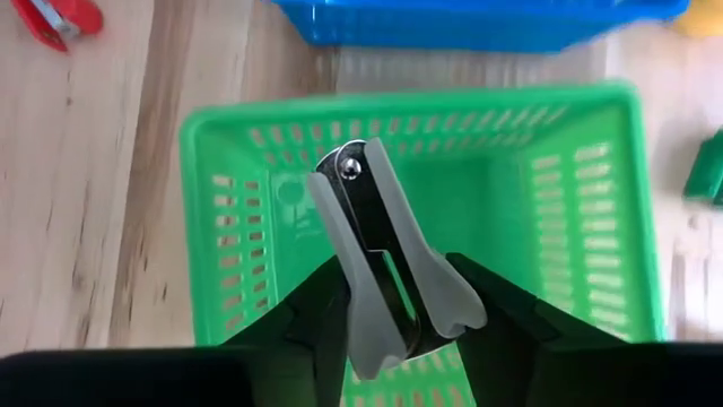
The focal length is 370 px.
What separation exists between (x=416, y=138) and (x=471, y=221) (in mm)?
53

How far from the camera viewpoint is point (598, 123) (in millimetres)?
134

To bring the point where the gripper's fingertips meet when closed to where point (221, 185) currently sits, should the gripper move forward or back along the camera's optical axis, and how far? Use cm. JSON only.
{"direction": "forward", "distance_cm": 1.9}

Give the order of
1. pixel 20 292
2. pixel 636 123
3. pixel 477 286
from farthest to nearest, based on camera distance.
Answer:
pixel 20 292 > pixel 636 123 > pixel 477 286

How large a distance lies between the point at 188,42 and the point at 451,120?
0.128 m

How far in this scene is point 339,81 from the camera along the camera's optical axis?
17.4 cm

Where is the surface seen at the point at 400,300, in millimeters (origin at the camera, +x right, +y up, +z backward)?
(9, -24, -93)

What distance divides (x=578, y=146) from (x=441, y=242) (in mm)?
71

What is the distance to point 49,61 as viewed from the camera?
163mm

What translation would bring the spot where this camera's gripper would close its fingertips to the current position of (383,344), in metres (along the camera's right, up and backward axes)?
(-0.006, -0.016, 0.019)

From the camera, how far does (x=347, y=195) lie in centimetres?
9.5

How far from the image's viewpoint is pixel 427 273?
8.9 cm

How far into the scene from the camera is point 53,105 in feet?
0.535

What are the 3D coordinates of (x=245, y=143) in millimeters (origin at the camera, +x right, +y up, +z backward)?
(-44, 23, -133)

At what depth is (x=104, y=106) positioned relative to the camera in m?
0.165

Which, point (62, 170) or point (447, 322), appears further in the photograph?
point (62, 170)

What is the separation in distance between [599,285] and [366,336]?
0.100 meters

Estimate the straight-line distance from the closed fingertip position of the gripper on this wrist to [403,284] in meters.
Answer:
0.016

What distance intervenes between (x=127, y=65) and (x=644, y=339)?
236mm

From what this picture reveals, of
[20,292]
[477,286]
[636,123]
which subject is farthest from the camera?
[20,292]

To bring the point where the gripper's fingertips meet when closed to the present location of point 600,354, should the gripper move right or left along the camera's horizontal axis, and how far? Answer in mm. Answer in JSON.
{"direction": "right", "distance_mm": 18}

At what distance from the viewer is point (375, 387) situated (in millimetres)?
157

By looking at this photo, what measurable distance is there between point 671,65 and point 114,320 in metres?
0.301

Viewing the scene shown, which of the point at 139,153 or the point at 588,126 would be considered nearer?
the point at 588,126

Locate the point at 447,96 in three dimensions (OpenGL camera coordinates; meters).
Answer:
(0.028, 0.037, -0.125)

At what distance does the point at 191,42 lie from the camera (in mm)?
169
